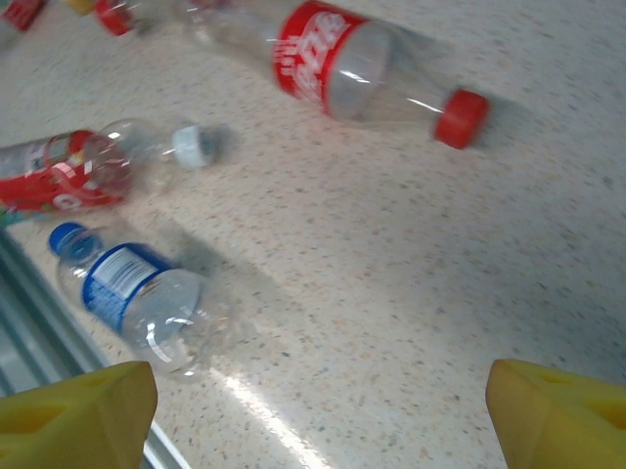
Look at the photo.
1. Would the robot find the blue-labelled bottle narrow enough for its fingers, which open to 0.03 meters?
Nope.
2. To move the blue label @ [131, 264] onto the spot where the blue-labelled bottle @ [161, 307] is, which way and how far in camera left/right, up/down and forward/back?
Right by 0.026 meters; down by 0.023 meters; back by 0.018 meters.
